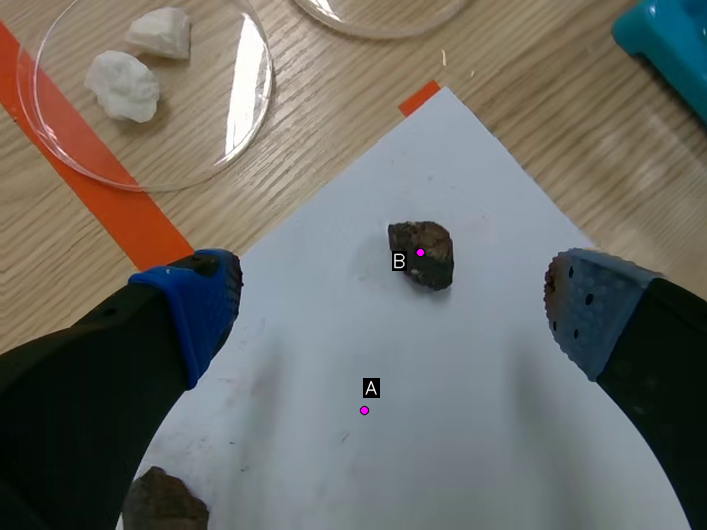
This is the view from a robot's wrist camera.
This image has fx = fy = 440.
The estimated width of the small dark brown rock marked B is 0.8 inches.
